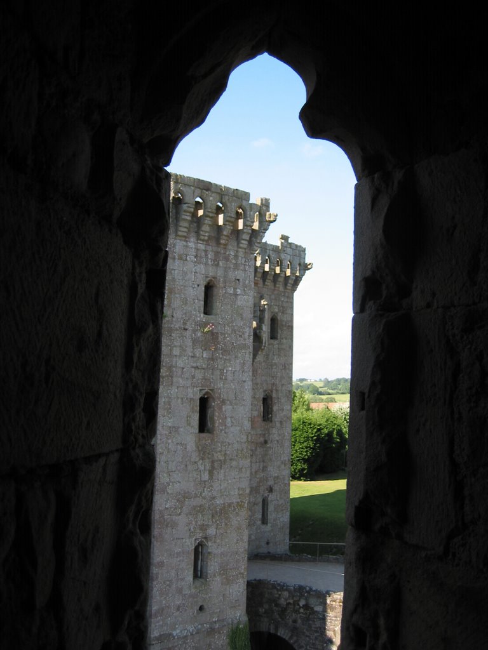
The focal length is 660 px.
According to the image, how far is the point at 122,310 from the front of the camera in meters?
2.10

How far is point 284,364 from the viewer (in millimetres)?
22219

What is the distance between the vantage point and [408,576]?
2.22 m

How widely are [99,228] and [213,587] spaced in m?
14.0

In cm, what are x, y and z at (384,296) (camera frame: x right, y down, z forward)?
(52, -11, 243)

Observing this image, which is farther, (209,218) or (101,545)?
(209,218)

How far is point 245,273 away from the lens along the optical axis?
53.3ft

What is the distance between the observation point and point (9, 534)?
1.46 meters

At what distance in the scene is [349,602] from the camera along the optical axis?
2.37 m

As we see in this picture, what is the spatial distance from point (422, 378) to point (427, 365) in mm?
48

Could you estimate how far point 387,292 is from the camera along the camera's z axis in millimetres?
2420

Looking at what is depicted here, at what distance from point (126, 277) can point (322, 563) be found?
1841cm

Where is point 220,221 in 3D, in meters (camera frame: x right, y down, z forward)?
(-0.55, -2.44, 15.50)

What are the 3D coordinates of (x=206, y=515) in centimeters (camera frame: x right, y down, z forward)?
(-84, 424, 1470)

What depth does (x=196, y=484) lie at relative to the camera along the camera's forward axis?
14586 millimetres

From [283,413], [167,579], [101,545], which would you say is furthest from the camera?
[283,413]

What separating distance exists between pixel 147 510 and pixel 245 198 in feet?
48.0

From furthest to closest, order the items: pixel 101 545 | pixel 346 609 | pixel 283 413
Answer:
pixel 283 413
pixel 346 609
pixel 101 545

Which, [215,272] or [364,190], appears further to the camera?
[215,272]

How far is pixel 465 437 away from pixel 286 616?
15.7 metres

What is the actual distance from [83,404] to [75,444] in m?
0.12

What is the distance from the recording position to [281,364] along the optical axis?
22.1 meters
